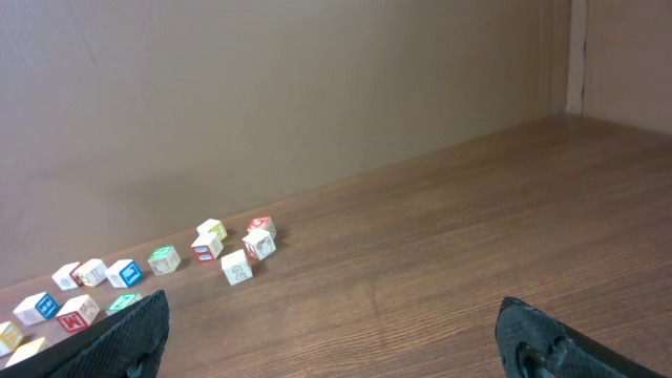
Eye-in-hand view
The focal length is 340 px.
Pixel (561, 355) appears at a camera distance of 0.069 meters.
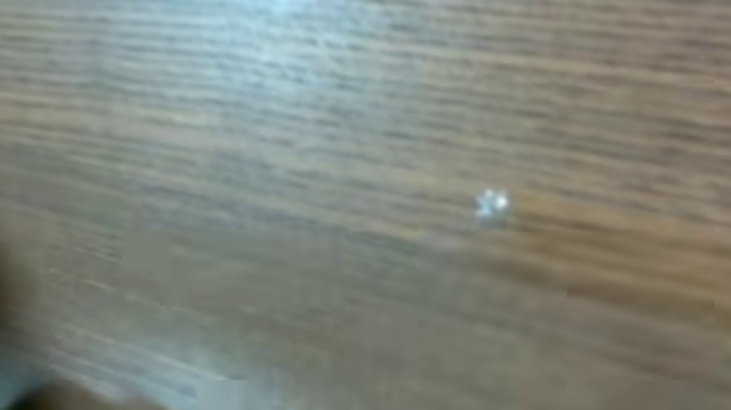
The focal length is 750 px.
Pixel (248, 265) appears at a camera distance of 0.180 meters.
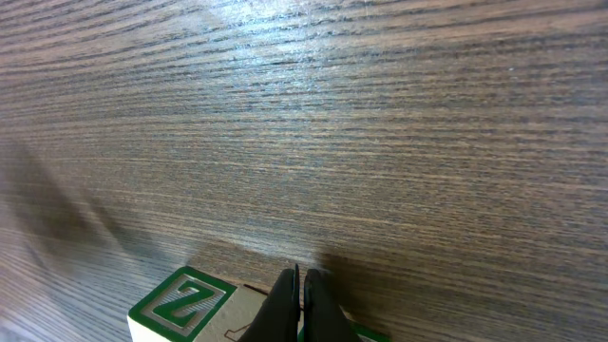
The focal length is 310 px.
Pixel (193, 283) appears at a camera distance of 0.125 meters.
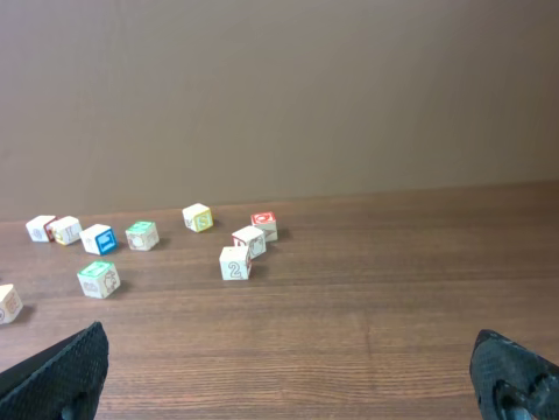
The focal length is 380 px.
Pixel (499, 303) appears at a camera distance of 0.363 meters.
